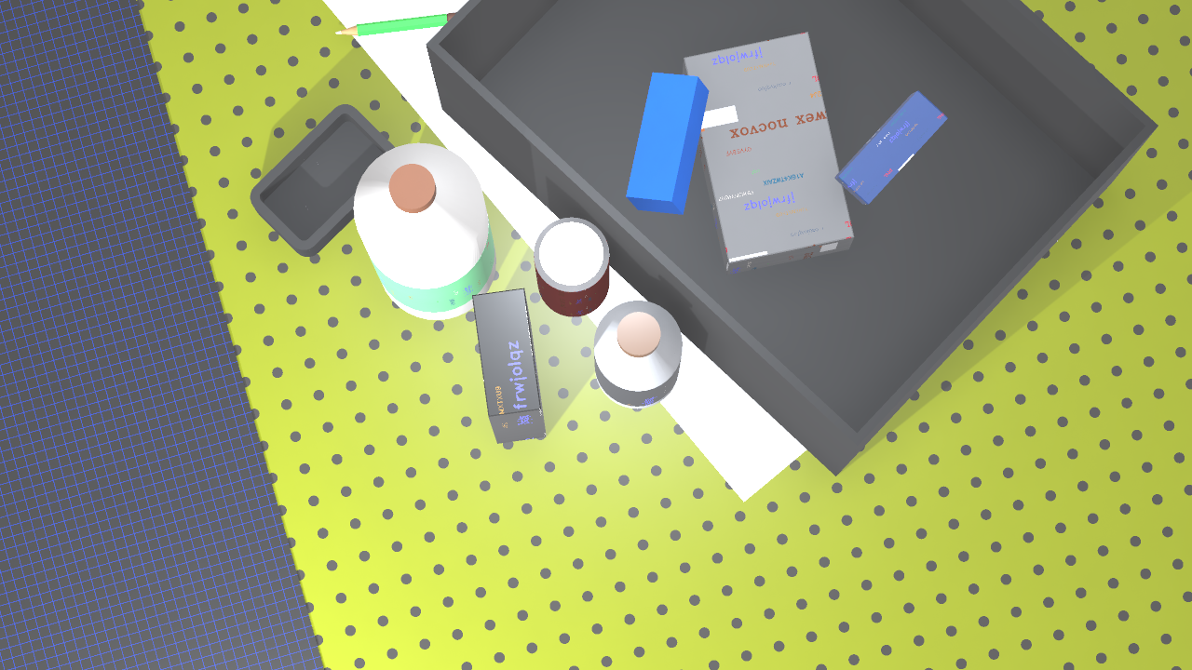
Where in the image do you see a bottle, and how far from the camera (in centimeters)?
(426,230), 221.3 centimeters

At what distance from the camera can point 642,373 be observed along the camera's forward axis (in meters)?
2.328

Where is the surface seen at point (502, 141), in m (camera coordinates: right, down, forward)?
(-0.067, -0.137, 2.385)

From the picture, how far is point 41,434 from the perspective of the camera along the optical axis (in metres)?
3.160

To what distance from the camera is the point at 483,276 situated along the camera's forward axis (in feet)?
7.902

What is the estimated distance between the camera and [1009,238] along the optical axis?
2.481 m

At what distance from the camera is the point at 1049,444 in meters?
2.464

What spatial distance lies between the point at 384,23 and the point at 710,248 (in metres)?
0.296

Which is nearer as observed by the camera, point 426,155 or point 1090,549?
point 426,155

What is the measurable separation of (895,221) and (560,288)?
28.6 cm

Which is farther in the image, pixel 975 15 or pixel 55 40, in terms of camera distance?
pixel 55 40

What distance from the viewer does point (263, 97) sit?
2502mm

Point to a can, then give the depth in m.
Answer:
(572, 266), 2.348 m

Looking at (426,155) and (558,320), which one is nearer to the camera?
(426,155)

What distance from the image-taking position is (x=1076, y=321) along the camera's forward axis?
8.124 feet

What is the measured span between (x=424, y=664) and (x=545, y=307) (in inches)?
10.92

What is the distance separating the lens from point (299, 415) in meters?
2.470

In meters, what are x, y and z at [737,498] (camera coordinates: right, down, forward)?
(0.103, 0.120, 2.460)

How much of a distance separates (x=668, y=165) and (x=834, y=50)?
0.611 feet
